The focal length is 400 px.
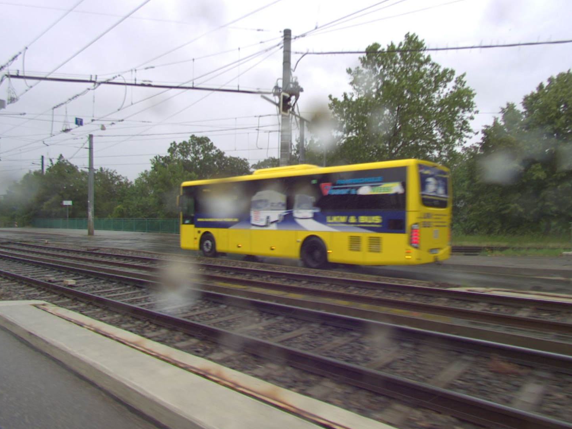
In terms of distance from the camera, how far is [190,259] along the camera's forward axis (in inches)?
584

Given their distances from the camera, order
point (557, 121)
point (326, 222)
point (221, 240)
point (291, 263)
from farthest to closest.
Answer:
point (557, 121) → point (221, 240) → point (291, 263) → point (326, 222)

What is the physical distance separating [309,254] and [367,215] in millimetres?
2321

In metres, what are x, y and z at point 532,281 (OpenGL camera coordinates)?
(6.43, -1.70, -10.28)

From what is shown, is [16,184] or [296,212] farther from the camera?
[16,184]

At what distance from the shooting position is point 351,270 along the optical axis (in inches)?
434

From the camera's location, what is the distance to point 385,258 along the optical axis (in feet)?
34.1

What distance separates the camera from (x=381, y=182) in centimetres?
1056

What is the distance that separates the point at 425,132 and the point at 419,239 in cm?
1942

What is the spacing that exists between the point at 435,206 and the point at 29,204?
62682 mm

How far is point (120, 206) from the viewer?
5822 centimetres

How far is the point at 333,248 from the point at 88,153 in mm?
29896

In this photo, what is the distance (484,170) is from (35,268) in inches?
557

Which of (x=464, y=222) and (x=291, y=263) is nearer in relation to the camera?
(x=464, y=222)

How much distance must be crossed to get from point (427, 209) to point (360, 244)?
207cm

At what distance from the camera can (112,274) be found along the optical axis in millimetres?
11094

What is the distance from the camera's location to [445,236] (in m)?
9.37

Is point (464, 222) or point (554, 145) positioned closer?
point (464, 222)

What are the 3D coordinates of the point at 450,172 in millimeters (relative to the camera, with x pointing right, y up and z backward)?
(3874, 967, -9292)

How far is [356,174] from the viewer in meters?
11.0

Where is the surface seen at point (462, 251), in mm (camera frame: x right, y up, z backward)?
(4143, -835, -9227)

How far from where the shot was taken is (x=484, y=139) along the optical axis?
30.4 metres

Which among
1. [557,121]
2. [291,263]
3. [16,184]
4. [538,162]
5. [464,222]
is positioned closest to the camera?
[464,222]
